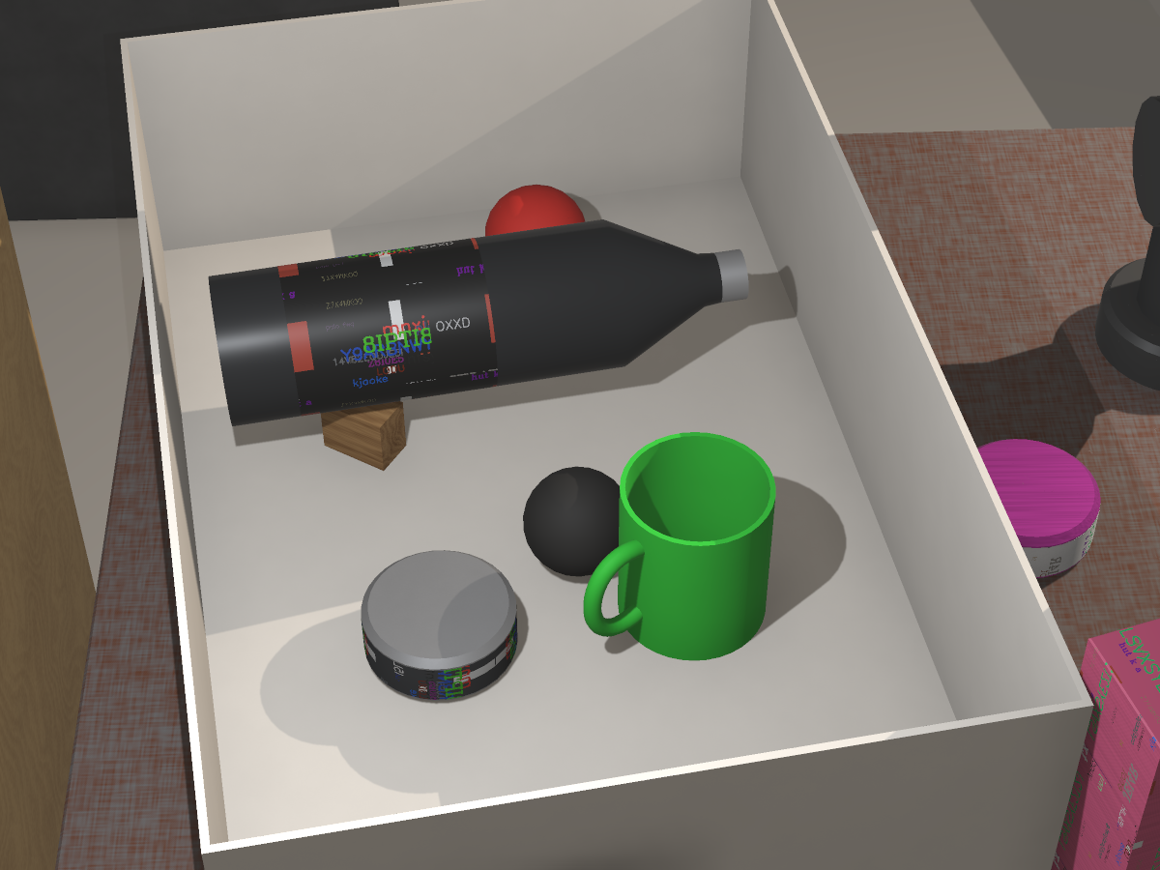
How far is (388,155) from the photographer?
1.47 metres

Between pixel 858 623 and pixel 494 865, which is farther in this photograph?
pixel 858 623

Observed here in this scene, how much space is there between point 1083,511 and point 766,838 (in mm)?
345

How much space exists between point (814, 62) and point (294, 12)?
767 mm

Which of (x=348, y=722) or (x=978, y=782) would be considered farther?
(x=348, y=722)

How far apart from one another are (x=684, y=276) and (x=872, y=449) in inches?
5.84

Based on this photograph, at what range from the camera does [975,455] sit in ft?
3.69

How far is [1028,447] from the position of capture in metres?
1.32

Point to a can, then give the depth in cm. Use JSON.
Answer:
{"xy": [439, 624], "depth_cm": 122.1}

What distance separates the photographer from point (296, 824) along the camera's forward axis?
46.17 inches

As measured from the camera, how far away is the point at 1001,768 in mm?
1038

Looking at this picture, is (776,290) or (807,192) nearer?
(807,192)

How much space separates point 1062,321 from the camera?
1447 millimetres

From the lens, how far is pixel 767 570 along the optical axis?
1.24 meters

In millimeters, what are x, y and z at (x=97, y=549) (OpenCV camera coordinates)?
(-510, 121, 2387)

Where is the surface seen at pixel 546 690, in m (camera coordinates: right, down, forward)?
(-0.018, 0.140, 1.234)

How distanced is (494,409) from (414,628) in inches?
8.25

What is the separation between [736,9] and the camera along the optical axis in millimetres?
1445

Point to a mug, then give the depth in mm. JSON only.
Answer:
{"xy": [685, 577], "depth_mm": 1199}
